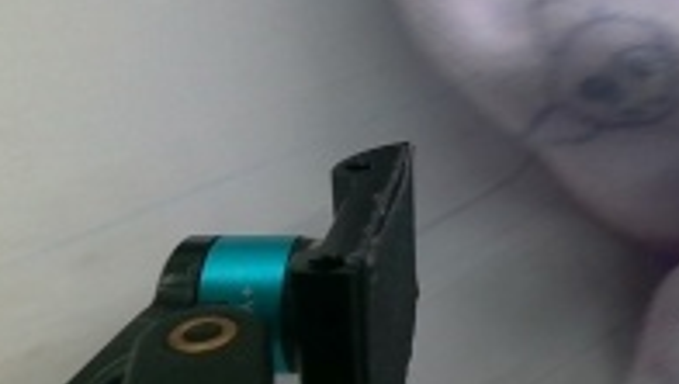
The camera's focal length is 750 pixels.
Which object lies further away from the lens, the surface at (199, 313) or the surface at (36, 115)? surface at (36, 115)
Is the surface at (289, 261) nearer the camera than the surface at (521, 243), or is it the reverse? surface at (289, 261)
Find the depth of the surface at (71, 19). I need it in cm. Leave out the unit. 15.4
If I'm looking through this camera, how far away is the surface at (265, 295)? I need it in cm. Leave out the unit. 8.1
